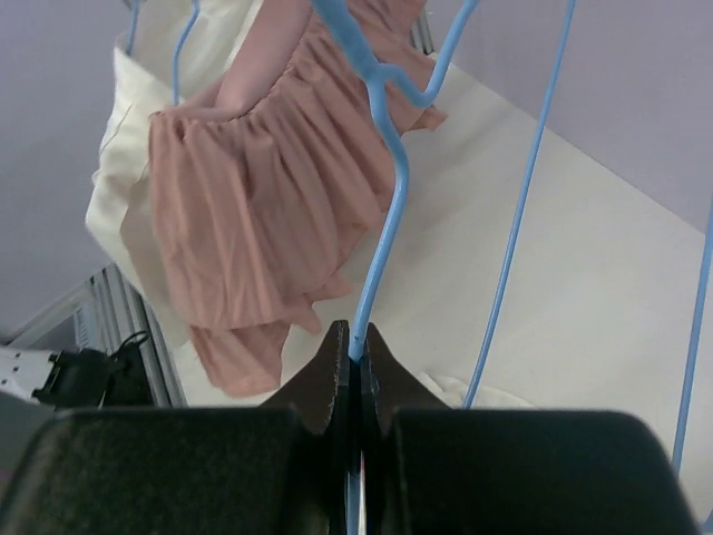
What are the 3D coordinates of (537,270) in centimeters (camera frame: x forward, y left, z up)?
(57.9, -23.5, 0.3)

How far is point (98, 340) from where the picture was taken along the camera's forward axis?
0.780m

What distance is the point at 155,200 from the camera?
35.5 centimetres

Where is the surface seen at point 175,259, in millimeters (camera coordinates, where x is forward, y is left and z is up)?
(363, 155, 11)

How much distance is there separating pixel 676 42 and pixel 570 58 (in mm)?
146

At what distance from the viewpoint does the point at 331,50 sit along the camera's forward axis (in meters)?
0.414

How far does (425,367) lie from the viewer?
1.861 feet

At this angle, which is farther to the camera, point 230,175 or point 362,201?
point 362,201

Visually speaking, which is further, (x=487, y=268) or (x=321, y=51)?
(x=487, y=268)

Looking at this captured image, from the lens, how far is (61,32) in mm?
576

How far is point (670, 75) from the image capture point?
0.439 metres

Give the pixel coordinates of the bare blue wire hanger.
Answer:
(398,201)

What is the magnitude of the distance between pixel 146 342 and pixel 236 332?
42.5 cm

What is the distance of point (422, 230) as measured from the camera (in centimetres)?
66.7

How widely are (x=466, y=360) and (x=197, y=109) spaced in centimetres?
41.5

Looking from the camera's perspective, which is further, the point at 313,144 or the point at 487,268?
the point at 487,268

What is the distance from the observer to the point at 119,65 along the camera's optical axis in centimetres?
38.0

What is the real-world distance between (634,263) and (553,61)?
28.3 cm
